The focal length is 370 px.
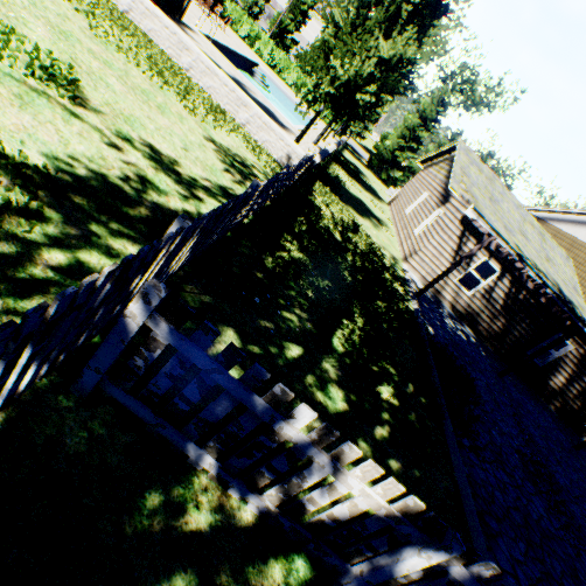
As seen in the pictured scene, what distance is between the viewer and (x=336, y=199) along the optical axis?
54.0ft

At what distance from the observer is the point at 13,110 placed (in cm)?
485

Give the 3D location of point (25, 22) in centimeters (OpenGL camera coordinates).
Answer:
(-492, 491, -691)

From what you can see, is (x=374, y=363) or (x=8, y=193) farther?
(x=374, y=363)

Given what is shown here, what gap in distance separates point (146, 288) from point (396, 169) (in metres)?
42.5

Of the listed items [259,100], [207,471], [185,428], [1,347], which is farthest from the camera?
[259,100]

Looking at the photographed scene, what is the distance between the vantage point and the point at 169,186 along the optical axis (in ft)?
21.3

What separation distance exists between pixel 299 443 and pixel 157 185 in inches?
200

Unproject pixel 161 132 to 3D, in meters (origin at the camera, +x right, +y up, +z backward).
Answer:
(-2.77, 3.32, -7.91)

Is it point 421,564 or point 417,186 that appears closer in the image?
point 421,564

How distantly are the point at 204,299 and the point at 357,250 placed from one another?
28.5 ft

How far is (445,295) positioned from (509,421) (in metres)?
7.02

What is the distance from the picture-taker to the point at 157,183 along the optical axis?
622 cm

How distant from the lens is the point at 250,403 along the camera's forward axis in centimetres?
262

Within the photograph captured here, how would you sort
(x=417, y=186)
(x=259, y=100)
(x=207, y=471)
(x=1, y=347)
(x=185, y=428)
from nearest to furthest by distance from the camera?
(x=1, y=347)
(x=185, y=428)
(x=207, y=471)
(x=259, y=100)
(x=417, y=186)

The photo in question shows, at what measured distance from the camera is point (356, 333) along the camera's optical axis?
7.86m

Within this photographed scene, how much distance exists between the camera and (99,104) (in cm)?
676

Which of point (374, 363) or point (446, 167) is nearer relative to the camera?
point (374, 363)

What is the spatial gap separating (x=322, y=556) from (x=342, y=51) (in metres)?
13.1

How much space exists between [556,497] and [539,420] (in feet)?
19.2

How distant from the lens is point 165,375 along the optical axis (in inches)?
107

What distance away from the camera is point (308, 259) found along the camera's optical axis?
8889 mm

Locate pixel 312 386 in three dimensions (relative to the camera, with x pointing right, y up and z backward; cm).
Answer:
(26, -137, -531)
